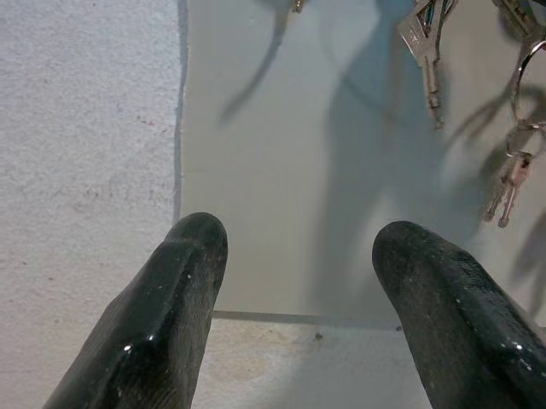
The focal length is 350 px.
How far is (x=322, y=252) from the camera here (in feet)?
0.686

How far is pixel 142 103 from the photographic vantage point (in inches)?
7.11

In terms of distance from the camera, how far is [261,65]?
0.566ft

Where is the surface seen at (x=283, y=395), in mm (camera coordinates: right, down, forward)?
(5, 140, 252)

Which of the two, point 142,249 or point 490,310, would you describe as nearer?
point 490,310

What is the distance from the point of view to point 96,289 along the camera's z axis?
8.49 inches

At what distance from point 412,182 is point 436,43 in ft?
0.234

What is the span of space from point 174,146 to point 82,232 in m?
0.077

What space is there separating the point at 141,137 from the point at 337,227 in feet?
0.393

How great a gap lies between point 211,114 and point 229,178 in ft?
0.116

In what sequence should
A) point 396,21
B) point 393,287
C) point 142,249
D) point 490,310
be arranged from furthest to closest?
point 142,249, point 396,21, point 393,287, point 490,310

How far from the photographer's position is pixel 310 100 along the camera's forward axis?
178mm

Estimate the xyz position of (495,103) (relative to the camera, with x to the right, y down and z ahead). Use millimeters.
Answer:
(113, -52, 180)

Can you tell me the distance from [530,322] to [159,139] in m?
0.174

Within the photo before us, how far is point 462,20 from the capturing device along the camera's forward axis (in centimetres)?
16.5

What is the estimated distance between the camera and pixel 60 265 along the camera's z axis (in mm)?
209

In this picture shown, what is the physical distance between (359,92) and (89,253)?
180mm

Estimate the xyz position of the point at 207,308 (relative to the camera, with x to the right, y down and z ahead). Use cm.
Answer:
(-1.7, 2.5, 8.5)

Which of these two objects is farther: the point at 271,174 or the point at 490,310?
the point at 271,174

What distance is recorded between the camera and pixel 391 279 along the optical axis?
9.4cm

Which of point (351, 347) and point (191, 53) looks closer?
point (191, 53)

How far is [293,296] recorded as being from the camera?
221 millimetres

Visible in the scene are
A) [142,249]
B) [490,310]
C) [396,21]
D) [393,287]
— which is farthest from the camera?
[142,249]
